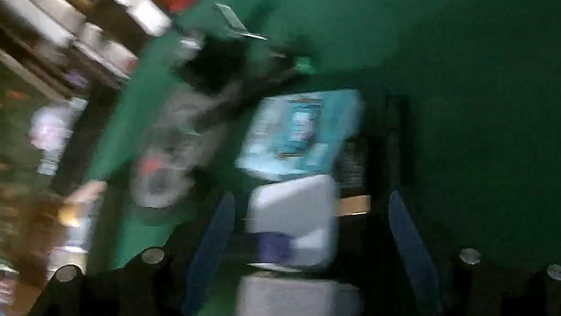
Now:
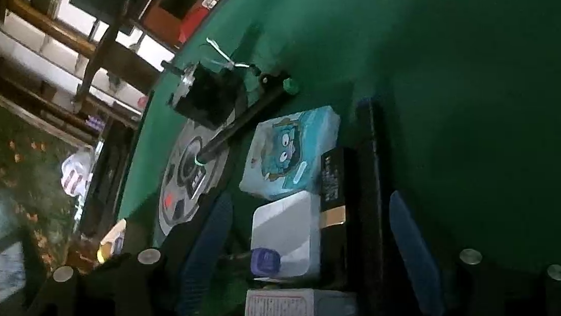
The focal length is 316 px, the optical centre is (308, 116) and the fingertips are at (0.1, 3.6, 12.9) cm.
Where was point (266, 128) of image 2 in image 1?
[276, 104]
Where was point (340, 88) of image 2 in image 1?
[358, 74]
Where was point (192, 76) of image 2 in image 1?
[202, 40]
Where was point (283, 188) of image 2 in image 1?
[294, 168]
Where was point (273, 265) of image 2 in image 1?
[279, 251]
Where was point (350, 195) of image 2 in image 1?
[372, 185]
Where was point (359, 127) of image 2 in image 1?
[386, 116]
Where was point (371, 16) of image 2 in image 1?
[399, 11]
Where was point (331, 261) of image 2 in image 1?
[346, 251]
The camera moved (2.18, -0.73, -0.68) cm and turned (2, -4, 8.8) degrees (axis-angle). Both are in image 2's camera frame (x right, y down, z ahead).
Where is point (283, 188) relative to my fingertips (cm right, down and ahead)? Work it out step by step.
Match in image 1: (294, 168)
Lens distortion: small
Without the rotation = (294, 168) rotated by (-2, 4, -8.8) degrees = (325, 179)
Parallax in x = 325 - 283 = 42 px
Pixels from centre = 325 - 308 = 17 px
Depth = (focal length * move right - pixels from centre * move ahead) / parallax = (316 * 2.18 - 17 * (-0.68)) / 42 = (688.88 - (-11.56)) / 42 = 700.44 / 42 = 16.7 cm
Right of the camera = (x - centre x) * depth / focal length = (283 - 308) * 16.7 / 316 = -1.3 cm
Down from the camera = (y - centre y) * depth / focal length = (188 - 116) * 16.7 / 316 = 3.8 cm
Offset = (right, down, depth) - fingertips = (-1.3, 3.8, 16.7) - (0.1, 3.6, 12.9) = (-1.4, 0.2, 3.8) cm
Between the fingers? no
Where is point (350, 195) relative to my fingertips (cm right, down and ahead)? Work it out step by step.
Match in image 1: (372, 185)
Lens distortion: small
Without the rotation = (372, 185) rotated by (-2, 4, -8.8) degrees = (407, 185)
Parallax in x = 407 - 350 = 57 px
Pixels from centre = 407 - 308 = 99 px
Depth = (focal length * move right - pixels from centre * move ahead) / parallax = (316 * 2.18 - 99 * (-0.68)) / 57 = (688.88 - (-67.32)) / 57 = 756.2 / 57 = 13.3 cm
Right of the camera = (x - centre x) * depth / focal length = (350 - 308) * 13.3 / 316 = 1.8 cm
Down from the camera = (y - centre y) * depth / focal length = (195 - 116) * 13.3 / 316 = 3.3 cm
Offset = (right, down, depth) - fingertips = (1.8, 3.3, 13.3) - (0.1, 3.6, 12.9) = (1.7, -0.3, 0.4) cm
Between the fingers? yes
